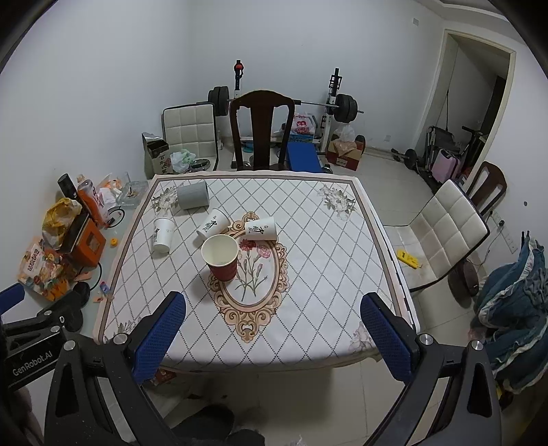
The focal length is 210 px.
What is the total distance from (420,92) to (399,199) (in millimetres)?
1670

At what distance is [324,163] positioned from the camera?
2.29m

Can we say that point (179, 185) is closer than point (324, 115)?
Yes

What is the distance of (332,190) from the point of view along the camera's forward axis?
31.99 inches

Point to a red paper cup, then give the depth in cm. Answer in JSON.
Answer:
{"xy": [221, 258], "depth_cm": 48.1}

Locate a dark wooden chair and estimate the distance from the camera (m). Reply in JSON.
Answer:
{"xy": [262, 130], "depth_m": 1.295}

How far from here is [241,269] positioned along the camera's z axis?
0.57 meters

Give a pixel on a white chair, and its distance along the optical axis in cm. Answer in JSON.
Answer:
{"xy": [442, 233], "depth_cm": 88.1}

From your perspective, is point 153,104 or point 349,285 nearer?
point 349,285

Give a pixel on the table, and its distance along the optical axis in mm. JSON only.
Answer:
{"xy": [325, 292], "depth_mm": 539}

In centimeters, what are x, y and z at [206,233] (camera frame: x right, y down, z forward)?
(-18.7, 0.1, 58.2)

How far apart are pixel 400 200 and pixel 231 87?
2233 millimetres

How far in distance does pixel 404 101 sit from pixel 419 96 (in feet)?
0.96

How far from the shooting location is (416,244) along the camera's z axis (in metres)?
1.04

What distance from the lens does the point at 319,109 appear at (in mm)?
2180

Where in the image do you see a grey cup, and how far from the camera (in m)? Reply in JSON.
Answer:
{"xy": [192, 195], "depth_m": 0.655}

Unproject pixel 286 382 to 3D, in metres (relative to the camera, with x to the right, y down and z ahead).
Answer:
(0.078, 0.793, 0.921)

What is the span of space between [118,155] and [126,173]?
23.1cm

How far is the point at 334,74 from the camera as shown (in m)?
1.66

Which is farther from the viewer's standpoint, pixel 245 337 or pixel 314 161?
pixel 314 161

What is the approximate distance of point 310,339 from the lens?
1.497ft

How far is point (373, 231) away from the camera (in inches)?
27.04
